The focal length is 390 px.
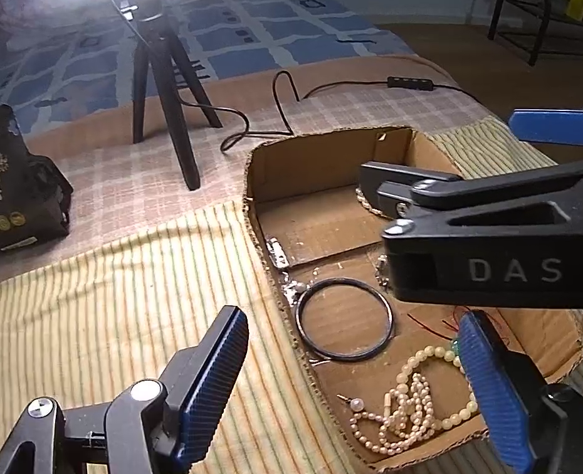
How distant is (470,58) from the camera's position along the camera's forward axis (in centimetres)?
144.4

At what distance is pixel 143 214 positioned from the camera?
0.362 m

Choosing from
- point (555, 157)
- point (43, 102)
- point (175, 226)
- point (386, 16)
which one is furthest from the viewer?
point (386, 16)

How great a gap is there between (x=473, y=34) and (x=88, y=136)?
1958 millimetres

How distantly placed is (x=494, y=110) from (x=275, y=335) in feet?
4.033

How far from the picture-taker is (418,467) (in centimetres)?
20.8

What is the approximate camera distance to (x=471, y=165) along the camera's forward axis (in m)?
0.395

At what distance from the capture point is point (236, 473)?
8.34 inches

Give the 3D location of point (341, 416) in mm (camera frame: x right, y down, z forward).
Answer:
(29, 116, 229)

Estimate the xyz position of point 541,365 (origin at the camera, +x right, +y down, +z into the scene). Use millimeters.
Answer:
(181, 99, 232)

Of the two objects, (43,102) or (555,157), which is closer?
(43,102)

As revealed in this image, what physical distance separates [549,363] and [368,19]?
186.7 cm

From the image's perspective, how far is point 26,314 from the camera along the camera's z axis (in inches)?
11.04

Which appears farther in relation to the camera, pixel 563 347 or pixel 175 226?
pixel 175 226

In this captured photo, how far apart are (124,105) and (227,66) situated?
0.189 meters

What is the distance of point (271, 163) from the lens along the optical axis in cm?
33.3

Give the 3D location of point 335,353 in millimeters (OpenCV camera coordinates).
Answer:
(29, 80, 256)

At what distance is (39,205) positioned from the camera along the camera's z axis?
1.010ft

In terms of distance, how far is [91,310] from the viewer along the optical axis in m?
0.290

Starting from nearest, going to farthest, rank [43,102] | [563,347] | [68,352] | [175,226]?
[563,347] < [68,352] < [175,226] < [43,102]

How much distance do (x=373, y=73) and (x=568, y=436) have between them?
1.925 feet

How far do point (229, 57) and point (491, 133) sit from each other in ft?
1.525
